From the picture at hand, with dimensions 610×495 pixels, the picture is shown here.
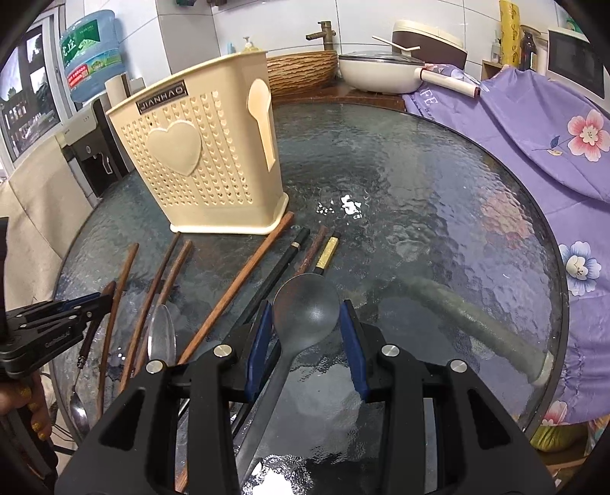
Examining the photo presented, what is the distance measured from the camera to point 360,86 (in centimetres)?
58.5

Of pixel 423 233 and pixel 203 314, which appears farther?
pixel 423 233

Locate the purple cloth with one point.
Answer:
[534,126]

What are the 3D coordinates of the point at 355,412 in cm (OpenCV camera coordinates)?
(3.0, 9.9, 11.0)

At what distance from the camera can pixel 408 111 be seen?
0.540 m

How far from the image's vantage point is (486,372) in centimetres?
10.6

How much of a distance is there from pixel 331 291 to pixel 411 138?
0.347 metres

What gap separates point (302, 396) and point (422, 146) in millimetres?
370

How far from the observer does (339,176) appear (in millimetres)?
273

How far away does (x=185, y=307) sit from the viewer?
17.3cm

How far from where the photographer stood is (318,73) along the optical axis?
2.009 ft

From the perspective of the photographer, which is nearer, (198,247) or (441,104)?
(198,247)

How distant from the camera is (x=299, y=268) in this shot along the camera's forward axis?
0.606ft

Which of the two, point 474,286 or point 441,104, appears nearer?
point 474,286

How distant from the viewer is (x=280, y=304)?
0.131m

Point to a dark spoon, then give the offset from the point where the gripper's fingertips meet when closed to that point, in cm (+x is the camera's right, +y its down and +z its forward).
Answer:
(305, 308), offset (-0.1, -0.3, -0.7)

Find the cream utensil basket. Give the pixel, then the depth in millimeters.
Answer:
(198, 160), 163 millimeters

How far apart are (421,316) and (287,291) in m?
0.096

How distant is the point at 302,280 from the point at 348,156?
233mm

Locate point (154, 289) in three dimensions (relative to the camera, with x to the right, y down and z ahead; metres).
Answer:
(-0.141, 0.041, 0.184)
